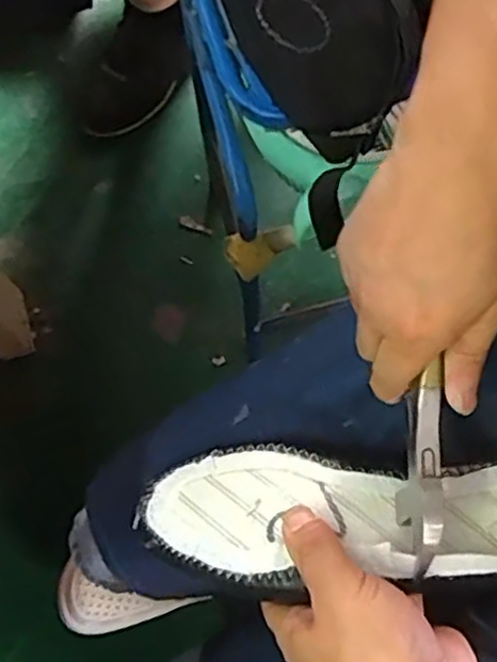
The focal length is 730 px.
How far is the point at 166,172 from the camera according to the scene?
1.170 m

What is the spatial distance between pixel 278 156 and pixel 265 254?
101 millimetres

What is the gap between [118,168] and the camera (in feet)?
3.867

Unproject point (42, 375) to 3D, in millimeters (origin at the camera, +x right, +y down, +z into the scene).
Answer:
(-287, 67, 1087)

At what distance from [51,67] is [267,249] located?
0.675 meters

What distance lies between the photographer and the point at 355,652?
0.302m

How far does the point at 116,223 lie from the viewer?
1.161m

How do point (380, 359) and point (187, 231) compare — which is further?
point (187, 231)

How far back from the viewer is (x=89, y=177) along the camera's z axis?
46.63 inches

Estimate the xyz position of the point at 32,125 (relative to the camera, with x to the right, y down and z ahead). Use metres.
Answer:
(-0.331, -0.320, 1.247)

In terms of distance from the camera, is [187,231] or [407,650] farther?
[187,231]

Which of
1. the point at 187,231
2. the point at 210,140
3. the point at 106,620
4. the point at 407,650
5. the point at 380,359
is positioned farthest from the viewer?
the point at 187,231

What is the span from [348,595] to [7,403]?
0.836 m

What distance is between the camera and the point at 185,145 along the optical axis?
1176 mm

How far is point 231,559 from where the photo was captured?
0.375 m

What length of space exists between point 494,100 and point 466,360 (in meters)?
0.115

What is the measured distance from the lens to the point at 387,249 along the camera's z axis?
1.051ft

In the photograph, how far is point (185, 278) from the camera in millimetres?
1094

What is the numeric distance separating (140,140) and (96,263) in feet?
0.689

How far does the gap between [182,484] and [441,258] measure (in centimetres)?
20.0

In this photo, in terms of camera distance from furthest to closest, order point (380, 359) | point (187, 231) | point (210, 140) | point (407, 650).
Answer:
point (187, 231)
point (210, 140)
point (380, 359)
point (407, 650)

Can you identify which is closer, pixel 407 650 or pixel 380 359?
pixel 407 650

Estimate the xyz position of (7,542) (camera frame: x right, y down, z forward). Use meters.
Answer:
(-0.323, 0.292, 1.031)
